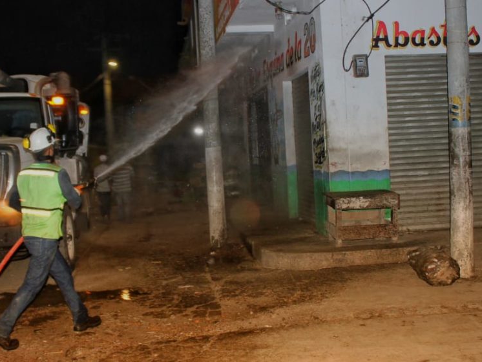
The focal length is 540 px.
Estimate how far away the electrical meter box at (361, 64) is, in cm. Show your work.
Endpoints: (360, 54), (360, 77)
True size: about 35.5 cm
Size in pixels = 77 - 54 = 23 px
Depth = focal length * true size / size in pixels = 540 * 35.5 / 23 = 833.5 cm
